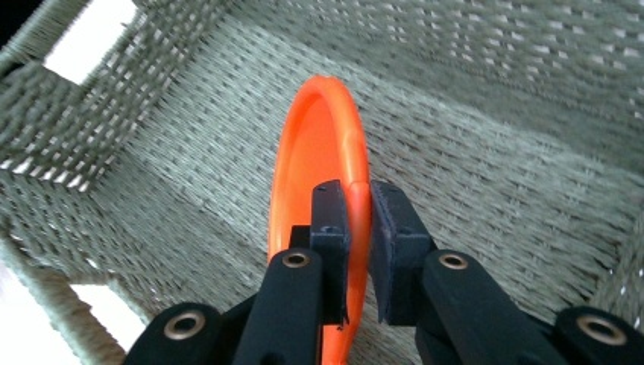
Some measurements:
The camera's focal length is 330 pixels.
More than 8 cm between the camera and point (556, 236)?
yes

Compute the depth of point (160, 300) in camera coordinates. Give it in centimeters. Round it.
21 cm

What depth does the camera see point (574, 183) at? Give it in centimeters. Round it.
20 cm

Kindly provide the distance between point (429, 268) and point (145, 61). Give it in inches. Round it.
12 in

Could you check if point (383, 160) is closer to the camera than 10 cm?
no

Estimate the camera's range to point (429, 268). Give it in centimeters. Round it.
7 cm

